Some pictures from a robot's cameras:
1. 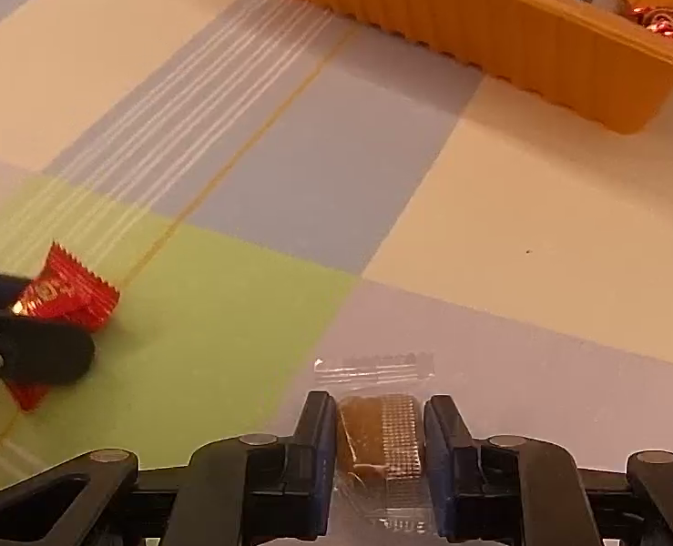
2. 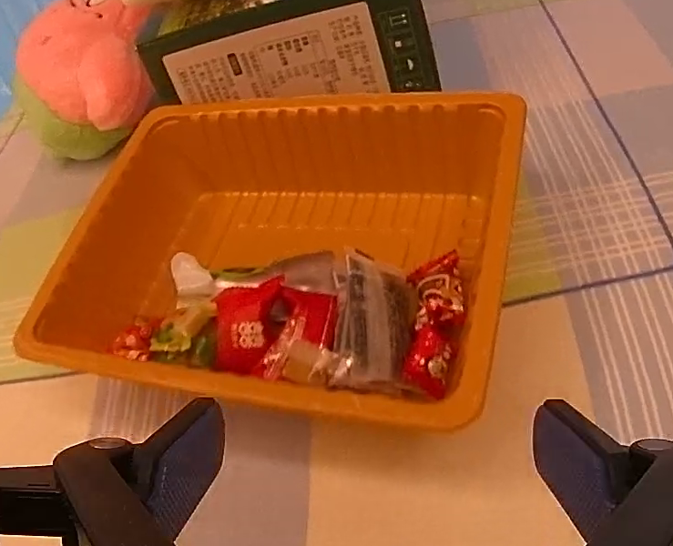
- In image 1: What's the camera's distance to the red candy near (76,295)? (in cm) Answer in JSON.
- {"answer_cm": 19.6}
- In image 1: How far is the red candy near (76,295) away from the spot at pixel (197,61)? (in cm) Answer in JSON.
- {"answer_cm": 15.9}
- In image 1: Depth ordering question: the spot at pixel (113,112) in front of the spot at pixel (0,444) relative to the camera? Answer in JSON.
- {"answer": false}
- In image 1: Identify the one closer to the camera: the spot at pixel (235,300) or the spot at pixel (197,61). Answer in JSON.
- {"answer": "spot at pixel (235,300)"}
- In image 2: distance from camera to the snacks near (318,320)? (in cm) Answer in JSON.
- {"answer_cm": 36.6}
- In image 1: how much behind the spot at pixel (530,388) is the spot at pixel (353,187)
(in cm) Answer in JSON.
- {"answer_cm": 6.0}
